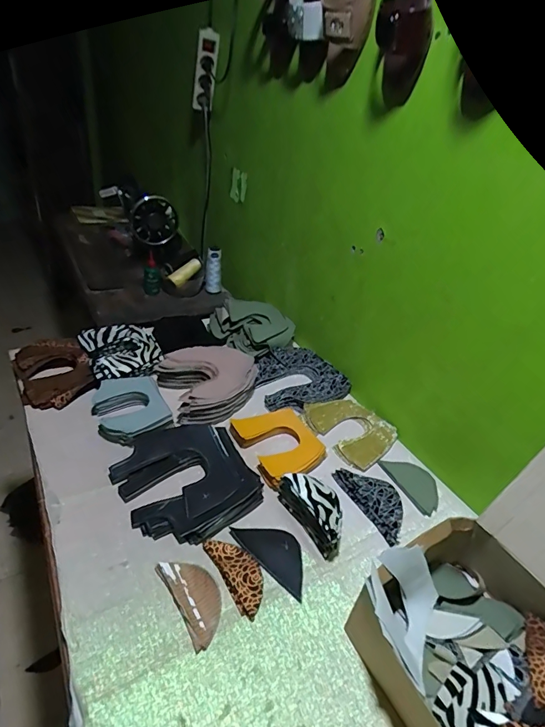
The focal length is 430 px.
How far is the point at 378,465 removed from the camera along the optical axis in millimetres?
754

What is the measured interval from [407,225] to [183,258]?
670 mm

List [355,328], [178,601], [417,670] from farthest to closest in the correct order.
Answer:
[355,328], [178,601], [417,670]

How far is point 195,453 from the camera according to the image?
70.7 centimetres

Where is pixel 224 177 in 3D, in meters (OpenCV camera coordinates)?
(-0.134, -0.521, 1.203)

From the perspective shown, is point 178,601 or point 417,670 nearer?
point 417,670

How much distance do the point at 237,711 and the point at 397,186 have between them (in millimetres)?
753

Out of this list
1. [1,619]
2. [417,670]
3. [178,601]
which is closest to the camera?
[417,670]

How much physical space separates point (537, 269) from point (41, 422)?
0.843m

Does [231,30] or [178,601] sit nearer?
[178,601]

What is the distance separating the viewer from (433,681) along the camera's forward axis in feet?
1.477

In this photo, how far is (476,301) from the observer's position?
0.694 meters

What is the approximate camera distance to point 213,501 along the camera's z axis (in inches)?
24.74

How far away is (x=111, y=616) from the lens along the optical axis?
517 millimetres

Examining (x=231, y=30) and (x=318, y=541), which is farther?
(x=231, y=30)

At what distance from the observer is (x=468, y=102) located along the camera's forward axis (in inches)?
22.21

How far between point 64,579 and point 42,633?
2.534 ft

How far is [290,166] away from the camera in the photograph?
95.3 centimetres

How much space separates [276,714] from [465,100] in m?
0.768

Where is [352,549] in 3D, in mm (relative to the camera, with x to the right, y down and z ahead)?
(115, 269, 621)

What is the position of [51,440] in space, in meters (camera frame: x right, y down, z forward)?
(-0.379, 0.133, 0.737)

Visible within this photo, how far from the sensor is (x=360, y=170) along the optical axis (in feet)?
2.523

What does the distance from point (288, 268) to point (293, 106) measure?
1.114ft
